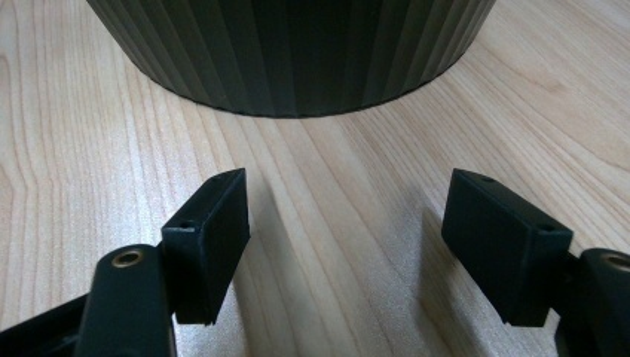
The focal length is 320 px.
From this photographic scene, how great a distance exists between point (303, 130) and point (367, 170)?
0.099 ft

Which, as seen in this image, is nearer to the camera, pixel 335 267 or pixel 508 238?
pixel 508 238

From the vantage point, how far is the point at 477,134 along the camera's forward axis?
0.412 feet

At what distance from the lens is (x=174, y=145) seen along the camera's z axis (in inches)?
4.95

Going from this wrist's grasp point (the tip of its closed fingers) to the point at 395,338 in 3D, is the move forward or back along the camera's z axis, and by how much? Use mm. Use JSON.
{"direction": "back", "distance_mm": 21}

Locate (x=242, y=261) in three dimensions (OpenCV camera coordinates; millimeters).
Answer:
(-23, 26, 103)

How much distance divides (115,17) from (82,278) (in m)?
0.09

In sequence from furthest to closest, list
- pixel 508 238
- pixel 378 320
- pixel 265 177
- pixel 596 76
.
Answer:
pixel 596 76 → pixel 265 177 → pixel 378 320 → pixel 508 238

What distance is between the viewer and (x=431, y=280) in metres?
0.10

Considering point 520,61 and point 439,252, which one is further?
point 520,61

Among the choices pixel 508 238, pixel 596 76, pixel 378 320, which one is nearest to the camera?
pixel 508 238

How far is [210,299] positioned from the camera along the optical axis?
6.6 cm

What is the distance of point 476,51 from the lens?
5.85 inches

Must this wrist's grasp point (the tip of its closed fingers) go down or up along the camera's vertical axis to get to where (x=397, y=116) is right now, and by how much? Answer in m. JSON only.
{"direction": "up", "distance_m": 0.031}

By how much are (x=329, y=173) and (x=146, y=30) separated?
77mm

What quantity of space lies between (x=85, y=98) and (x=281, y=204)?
0.331 ft

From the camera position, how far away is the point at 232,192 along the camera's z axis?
7.8 centimetres

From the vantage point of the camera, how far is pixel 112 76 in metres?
0.14

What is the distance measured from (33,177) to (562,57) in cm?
22.6

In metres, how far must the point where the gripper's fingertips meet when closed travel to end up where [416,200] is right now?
0.03

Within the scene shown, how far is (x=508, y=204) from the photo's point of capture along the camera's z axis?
6.9 cm

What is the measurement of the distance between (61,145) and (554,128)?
195 millimetres

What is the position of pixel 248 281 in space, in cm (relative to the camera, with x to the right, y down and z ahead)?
(-2.0, 3.2, 10.0)

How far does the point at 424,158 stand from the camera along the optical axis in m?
0.12

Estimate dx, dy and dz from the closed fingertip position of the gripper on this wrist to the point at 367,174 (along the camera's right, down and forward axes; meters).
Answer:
(0.011, -0.008, 0.005)

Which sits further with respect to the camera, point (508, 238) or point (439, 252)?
point (439, 252)

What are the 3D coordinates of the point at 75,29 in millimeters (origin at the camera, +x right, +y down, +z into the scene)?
(-120, -75, 161)
